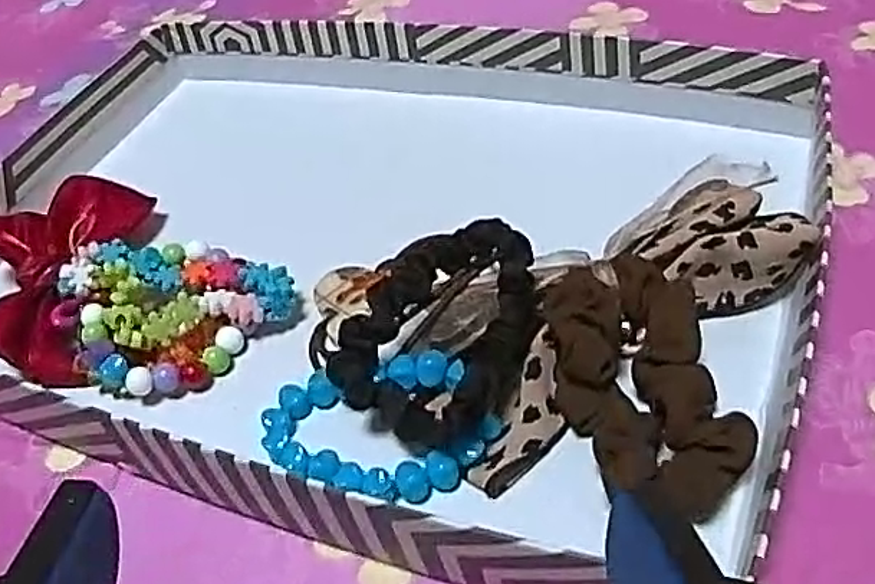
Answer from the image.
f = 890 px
Query: Is the black scrunchie @ 424,271 less than 5 inches in width? (Y/N)
Result: Y
Query: The red bow is fixed in place; which horizontal direction should the brown scrunchie @ 592,317 be shifted to reach it?
Result: left
Query: If the brown scrunchie @ 592,317 were picked up and set down at the black scrunchie @ 424,271, which way would it have moved across the image: left or right?
Result: left
Query: Which way, closer to the camera or farther from it, must the red bow be carried to arrive at the brown scrunchie @ 592,317?
Result: closer
Query: In the image, is the brown scrunchie @ 592,317 down or up with respect to the red bow?
Result: down
